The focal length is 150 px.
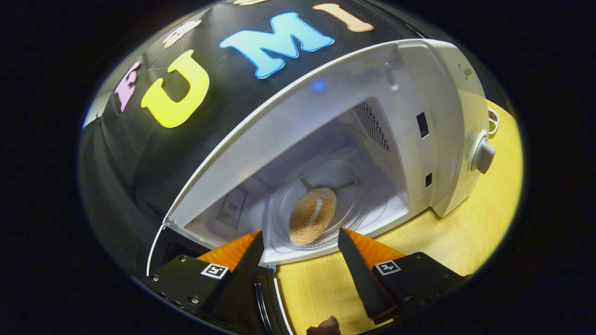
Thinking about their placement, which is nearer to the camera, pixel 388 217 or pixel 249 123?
pixel 249 123

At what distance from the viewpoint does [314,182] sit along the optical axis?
32.5cm

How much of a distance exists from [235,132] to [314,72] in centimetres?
6.3

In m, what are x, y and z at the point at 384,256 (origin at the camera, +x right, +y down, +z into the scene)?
(0.063, 0.071, 0.079)

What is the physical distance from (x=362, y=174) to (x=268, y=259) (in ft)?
0.816

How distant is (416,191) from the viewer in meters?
0.128

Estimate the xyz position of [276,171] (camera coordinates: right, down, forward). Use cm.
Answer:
(-6.1, 0.0, 40.1)

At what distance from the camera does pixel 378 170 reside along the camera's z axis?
0.239 metres

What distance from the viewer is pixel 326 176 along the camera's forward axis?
317 millimetres

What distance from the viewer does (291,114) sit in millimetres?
79

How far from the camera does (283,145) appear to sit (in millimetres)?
90

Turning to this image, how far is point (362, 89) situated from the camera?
0.070m

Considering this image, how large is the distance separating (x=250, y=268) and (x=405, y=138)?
16.8 centimetres

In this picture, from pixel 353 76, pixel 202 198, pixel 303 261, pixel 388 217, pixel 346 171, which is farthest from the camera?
pixel 346 171

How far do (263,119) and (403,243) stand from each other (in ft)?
0.796

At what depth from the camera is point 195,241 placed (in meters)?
0.148

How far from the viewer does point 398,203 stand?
170 mm

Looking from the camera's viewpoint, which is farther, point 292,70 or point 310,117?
point 292,70

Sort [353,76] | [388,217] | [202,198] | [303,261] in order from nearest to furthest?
1. [353,76]
2. [202,198]
3. [388,217]
4. [303,261]

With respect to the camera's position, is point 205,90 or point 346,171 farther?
point 205,90

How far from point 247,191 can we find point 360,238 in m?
0.328

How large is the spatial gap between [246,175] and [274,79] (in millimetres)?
422

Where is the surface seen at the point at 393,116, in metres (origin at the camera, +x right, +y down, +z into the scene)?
(0.064, -0.042, 0.080)
